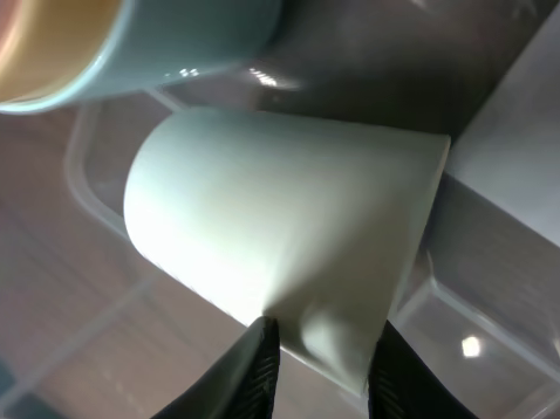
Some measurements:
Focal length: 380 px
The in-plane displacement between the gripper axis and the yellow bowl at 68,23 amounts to 1.5 in to the left and 2.9 in up.
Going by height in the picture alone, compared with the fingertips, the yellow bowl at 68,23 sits higher.
